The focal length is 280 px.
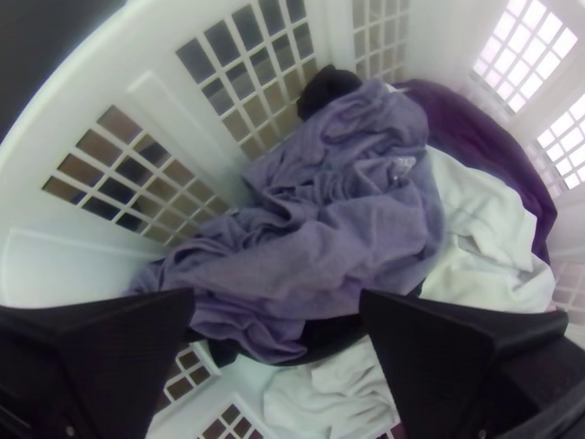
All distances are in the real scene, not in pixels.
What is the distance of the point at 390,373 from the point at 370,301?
0.029 meters

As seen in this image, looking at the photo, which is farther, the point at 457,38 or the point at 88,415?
the point at 457,38

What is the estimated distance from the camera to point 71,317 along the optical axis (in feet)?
0.147

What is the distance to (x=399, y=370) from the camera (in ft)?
0.251

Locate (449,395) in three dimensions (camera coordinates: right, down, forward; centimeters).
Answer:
(4.1, 4.4, 5.3)

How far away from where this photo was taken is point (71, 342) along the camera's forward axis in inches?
1.49

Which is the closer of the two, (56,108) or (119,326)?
(119,326)

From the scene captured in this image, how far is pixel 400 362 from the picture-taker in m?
0.077

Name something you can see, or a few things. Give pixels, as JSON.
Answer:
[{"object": "blue-grey garment", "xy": [312, 252]}, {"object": "dark cloth", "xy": [475, 133]}, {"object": "white cloth", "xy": [487, 236]}]

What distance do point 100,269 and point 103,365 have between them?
0.202 meters

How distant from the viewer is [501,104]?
0.859 feet

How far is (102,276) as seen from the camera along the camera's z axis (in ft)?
0.668

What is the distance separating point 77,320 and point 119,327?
0.013 m

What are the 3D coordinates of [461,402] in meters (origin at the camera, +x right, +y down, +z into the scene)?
(0.042, 0.044, 0.048)

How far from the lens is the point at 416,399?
6.5 centimetres

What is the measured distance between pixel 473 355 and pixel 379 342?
47 mm

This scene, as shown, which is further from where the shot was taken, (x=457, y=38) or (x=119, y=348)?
(x=457, y=38)

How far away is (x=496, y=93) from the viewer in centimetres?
25.9
